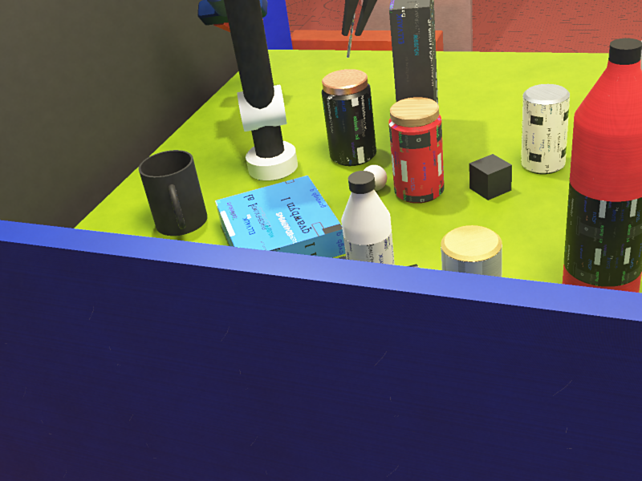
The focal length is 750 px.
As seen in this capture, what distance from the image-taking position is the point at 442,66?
1.534 metres

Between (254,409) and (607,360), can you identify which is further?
(254,409)

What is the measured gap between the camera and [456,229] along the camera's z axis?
0.847 m

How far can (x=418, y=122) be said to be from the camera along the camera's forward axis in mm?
1048

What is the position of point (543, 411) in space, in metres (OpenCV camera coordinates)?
(0.114, 0.088, 0.387)

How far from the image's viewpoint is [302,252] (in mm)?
1020

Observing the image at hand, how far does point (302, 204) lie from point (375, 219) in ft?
0.808

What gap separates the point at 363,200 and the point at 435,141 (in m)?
0.267

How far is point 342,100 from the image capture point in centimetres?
117.3

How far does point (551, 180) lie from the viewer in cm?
113.2

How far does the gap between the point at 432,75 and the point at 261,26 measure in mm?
257

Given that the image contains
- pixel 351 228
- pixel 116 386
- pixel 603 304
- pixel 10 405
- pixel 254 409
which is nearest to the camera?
pixel 603 304

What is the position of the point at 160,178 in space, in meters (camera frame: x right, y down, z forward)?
(-0.231, -0.089, 1.081)

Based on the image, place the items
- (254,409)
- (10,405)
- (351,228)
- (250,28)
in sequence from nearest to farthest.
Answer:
(254,409)
(10,405)
(351,228)
(250,28)

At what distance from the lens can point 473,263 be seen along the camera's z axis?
0.804 m

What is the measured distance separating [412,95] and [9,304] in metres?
0.749

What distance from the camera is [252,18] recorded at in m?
1.048

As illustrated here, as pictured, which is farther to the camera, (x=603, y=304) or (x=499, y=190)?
(x=499, y=190)

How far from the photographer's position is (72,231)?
0.460 metres

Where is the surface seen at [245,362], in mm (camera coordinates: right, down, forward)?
(-45, 73, 448)

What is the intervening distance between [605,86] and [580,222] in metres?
0.155

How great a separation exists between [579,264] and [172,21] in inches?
38.02

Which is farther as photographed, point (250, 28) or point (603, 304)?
point (250, 28)
